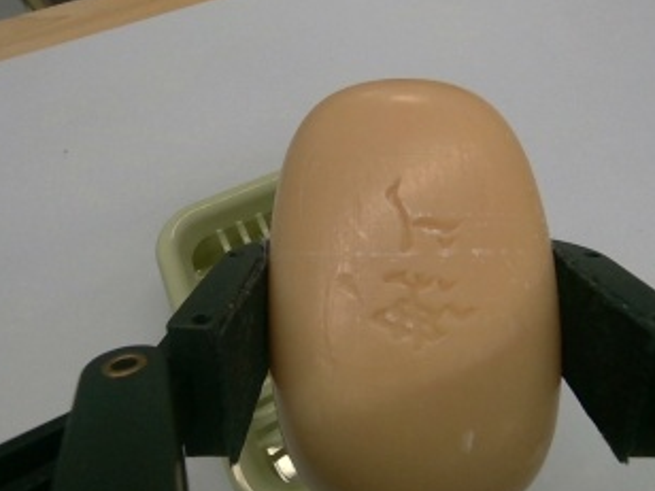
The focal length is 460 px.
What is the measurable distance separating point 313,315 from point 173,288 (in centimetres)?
10.9

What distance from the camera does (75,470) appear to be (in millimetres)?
51

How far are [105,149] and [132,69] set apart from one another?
62mm

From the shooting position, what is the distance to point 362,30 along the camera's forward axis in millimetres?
288

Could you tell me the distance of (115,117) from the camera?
26.2 cm

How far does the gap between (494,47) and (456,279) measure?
249mm

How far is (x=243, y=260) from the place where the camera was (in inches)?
3.55

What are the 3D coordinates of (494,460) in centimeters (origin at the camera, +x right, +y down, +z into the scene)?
(2.7, 3.4, 7.2)

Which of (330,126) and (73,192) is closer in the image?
(330,126)

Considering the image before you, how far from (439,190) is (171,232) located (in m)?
0.131

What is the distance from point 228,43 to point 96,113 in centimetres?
8.8

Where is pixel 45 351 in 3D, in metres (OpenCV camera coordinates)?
(-0.116, 0.044, 0.198)

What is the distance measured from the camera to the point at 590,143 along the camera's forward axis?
23.5 cm

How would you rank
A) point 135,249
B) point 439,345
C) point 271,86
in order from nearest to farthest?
point 439,345, point 135,249, point 271,86

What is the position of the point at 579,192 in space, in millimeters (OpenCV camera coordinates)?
(125, -26, 220)

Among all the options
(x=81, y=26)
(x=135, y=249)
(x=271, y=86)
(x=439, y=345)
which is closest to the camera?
(x=439, y=345)

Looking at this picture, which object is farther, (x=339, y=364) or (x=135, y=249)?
(x=135, y=249)

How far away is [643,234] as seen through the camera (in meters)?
0.207

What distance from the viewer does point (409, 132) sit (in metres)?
0.084

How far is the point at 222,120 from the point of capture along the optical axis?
0.257 meters

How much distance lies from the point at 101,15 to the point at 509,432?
0.360 meters

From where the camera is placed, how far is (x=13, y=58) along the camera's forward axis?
291 millimetres

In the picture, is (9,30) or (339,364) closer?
(339,364)
